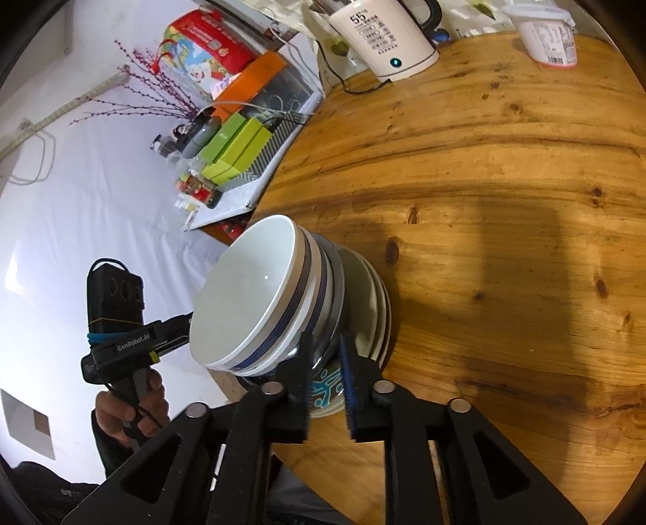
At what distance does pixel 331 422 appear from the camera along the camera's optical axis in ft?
0.576

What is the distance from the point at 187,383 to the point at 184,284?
49.5 centimetres

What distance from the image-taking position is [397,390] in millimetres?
73

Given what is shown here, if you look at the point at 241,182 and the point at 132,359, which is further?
the point at 241,182

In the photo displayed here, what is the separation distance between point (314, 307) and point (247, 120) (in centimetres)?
62.6

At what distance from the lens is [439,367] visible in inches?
5.60

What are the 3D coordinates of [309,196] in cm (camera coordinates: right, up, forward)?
(-1.8, 11.1, 34.4)

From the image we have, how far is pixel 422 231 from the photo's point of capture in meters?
0.196

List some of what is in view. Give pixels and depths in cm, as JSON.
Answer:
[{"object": "bowls", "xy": [263, 291], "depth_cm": 18.3}, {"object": "plates", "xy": [372, 299], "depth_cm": 16.3}]

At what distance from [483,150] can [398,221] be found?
11.5cm

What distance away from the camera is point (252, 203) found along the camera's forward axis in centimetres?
54.1

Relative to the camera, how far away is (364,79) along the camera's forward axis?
0.446 metres

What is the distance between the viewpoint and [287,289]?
0.117 meters

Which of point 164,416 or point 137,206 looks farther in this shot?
point 137,206

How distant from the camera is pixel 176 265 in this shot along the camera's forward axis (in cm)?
105.2

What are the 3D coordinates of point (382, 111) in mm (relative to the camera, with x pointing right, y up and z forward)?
(95, 256, 322)

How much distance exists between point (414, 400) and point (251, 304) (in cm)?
14.2

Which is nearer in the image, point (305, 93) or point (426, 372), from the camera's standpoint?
point (426, 372)
